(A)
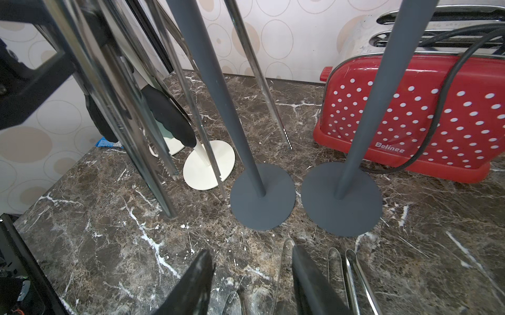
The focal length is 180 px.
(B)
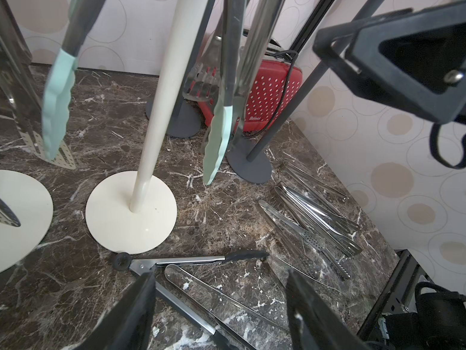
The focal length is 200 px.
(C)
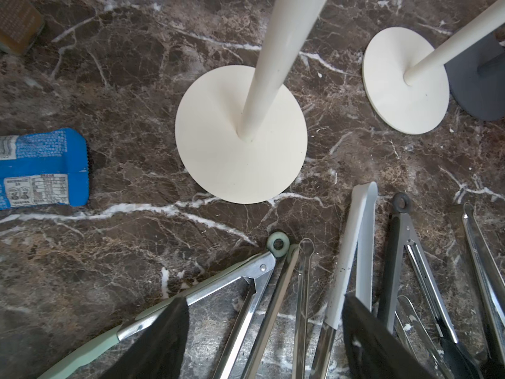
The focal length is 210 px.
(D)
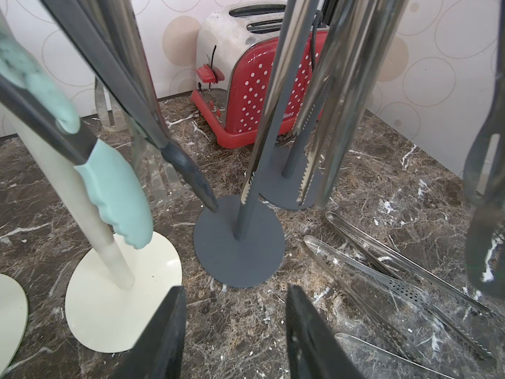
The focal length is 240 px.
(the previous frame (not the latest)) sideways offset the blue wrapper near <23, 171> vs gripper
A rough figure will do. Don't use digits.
left nineteen centimetres

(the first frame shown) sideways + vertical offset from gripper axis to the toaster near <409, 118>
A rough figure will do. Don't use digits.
right twenty-three centimetres, up two centimetres

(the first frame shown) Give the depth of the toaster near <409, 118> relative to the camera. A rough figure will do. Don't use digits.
twenty-six centimetres

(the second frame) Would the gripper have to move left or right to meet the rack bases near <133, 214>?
left

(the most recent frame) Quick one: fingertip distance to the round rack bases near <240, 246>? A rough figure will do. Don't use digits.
twenty-seven centimetres

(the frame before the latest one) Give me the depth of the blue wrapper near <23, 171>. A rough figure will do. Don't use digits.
seventeen centimetres

